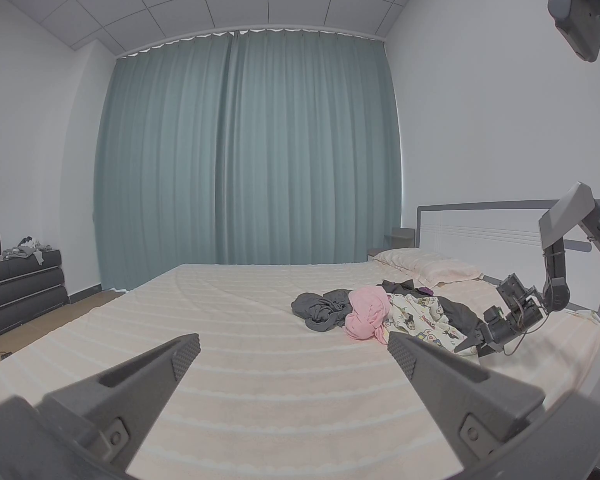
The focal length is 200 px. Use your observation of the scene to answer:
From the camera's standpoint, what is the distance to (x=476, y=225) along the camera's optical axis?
1.00 meters

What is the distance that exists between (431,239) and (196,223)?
2040 millimetres

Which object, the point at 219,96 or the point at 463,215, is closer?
the point at 463,215

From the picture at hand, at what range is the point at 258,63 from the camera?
63.10 inches

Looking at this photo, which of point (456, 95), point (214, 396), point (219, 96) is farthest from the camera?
point (219, 96)

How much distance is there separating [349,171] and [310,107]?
72.8 cm

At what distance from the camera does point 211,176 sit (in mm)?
1702

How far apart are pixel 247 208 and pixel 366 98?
164.9cm

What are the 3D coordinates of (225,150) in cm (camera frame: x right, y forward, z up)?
(-67.2, 166.2, 82.0)

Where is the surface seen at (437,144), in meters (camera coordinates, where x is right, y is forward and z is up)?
(1.087, 1.311, 0.749)

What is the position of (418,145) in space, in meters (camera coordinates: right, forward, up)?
(1.066, 1.550, 0.846)

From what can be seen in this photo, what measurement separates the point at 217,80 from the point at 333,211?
70.04 inches

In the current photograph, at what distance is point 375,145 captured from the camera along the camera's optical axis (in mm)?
1811

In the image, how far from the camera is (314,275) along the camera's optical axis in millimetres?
1229

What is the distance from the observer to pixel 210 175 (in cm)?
170.0

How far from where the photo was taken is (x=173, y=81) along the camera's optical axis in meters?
1.53

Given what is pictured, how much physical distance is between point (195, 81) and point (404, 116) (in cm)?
215.5

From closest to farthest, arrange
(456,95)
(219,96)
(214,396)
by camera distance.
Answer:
1. (214,396)
2. (456,95)
3. (219,96)

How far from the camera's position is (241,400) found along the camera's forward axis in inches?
12.58

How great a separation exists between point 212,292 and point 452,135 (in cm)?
183.5

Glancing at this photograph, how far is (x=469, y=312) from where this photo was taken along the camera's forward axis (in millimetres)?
481

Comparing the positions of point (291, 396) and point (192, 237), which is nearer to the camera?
point (291, 396)

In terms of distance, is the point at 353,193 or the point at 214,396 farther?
the point at 353,193
